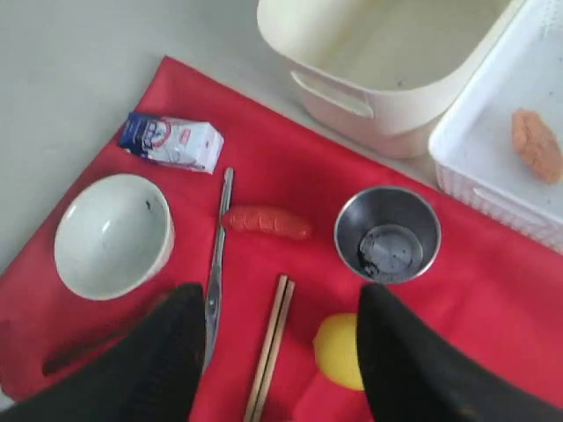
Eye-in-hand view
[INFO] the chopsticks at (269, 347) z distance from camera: 39.9 centimeters
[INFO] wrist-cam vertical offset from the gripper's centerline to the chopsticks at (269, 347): Down: 19.8 centimeters
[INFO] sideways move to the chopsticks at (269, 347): Left: 0.8 centimeters
